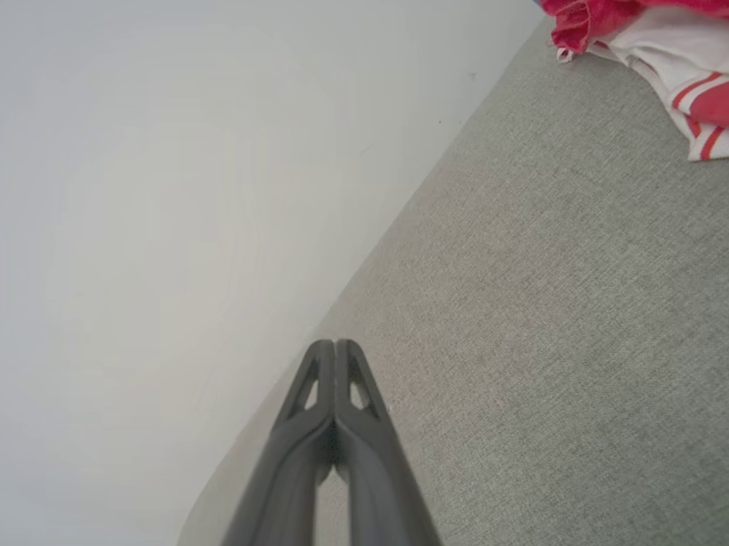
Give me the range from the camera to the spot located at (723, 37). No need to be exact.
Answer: 20 cm
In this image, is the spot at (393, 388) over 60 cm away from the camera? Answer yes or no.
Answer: no
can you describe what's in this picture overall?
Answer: a grey gripper points out over a mostly bare, grey textured surface that meets a plain white area on the left. some red and white cloth is piled in the top right corner, partly cut off by the edge of the photo.
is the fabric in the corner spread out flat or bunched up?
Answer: it's bunched up and layered in a loose pile.
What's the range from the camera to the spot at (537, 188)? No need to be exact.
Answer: 25 cm
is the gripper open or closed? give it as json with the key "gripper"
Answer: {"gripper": "closed"}
